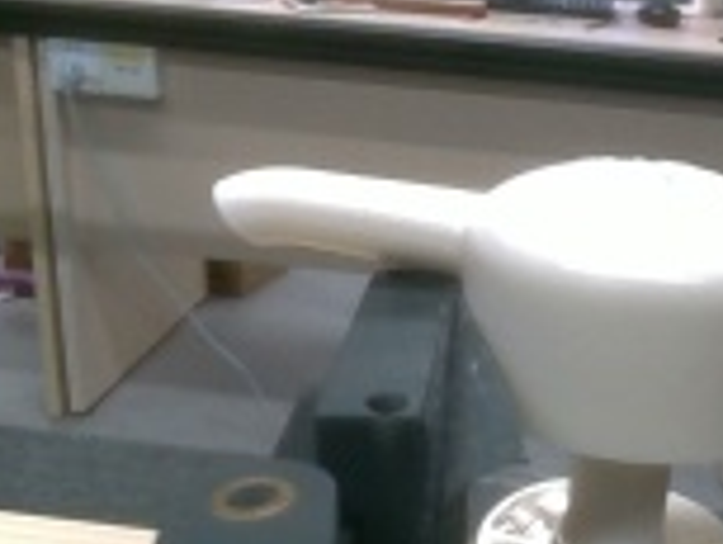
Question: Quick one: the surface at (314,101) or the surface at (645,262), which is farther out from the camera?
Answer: The surface at (314,101).

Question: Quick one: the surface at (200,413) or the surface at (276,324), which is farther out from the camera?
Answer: The surface at (276,324).

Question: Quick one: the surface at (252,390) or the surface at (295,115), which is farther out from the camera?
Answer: The surface at (252,390).

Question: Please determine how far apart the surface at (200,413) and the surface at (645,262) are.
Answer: 6.3 feet.

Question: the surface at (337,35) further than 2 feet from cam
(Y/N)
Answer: Y.

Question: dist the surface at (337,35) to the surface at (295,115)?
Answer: 1.5 feet.

